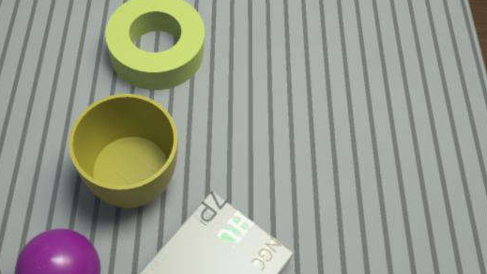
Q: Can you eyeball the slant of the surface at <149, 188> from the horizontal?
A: Roughly 89 deg
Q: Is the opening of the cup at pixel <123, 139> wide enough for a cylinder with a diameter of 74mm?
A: Nope
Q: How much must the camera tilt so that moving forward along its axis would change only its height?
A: Roughly 29 deg
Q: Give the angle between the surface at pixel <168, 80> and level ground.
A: Roughly 90 deg
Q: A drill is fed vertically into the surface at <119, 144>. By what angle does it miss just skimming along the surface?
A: Roughly 88 deg
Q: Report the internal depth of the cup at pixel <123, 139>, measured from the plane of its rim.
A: Roughly 36mm
